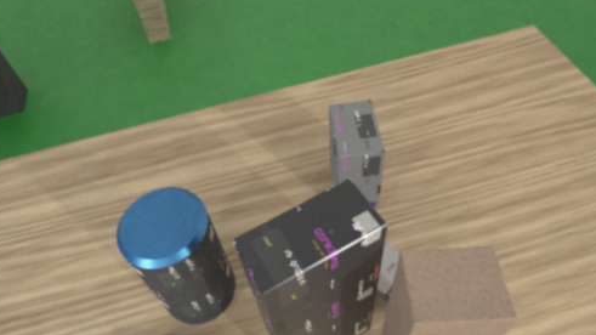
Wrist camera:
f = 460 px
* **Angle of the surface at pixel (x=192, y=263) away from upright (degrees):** 0°
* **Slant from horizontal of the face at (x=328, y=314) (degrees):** 90°
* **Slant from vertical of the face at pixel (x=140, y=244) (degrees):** 90°
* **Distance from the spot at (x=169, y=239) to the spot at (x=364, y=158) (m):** 0.174 m
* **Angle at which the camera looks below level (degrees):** 53°
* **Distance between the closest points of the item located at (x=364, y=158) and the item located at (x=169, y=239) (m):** 0.118 m
